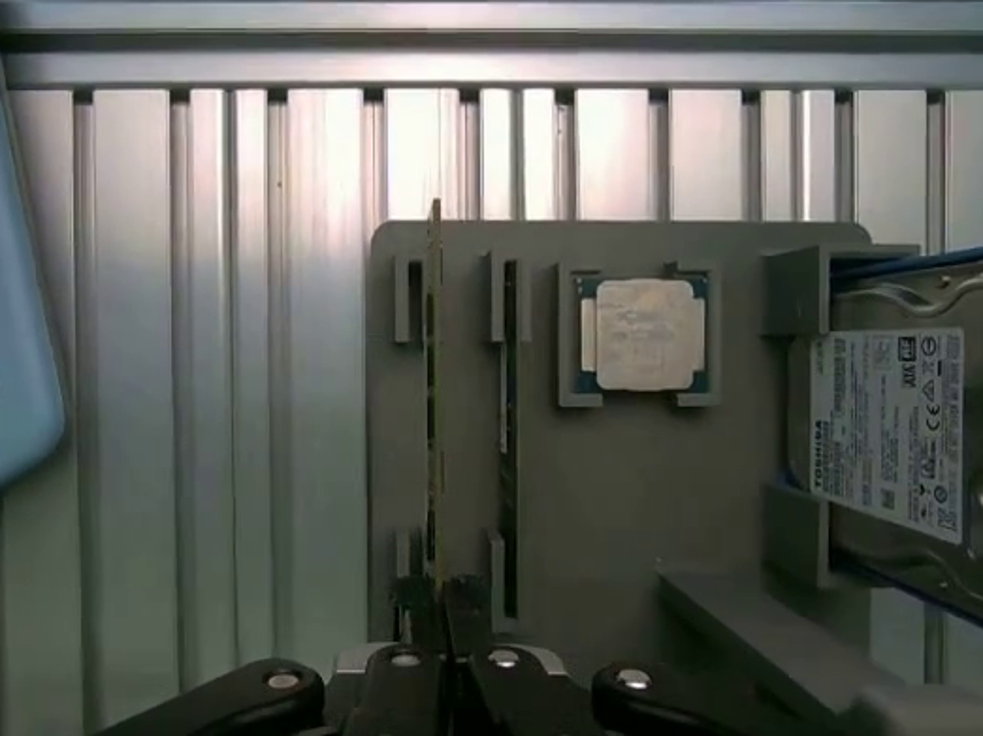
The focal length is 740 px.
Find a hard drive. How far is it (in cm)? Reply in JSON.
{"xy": [893, 401], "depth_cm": 23.4}
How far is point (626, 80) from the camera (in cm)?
30.9
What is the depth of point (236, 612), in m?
0.306
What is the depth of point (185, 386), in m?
0.306
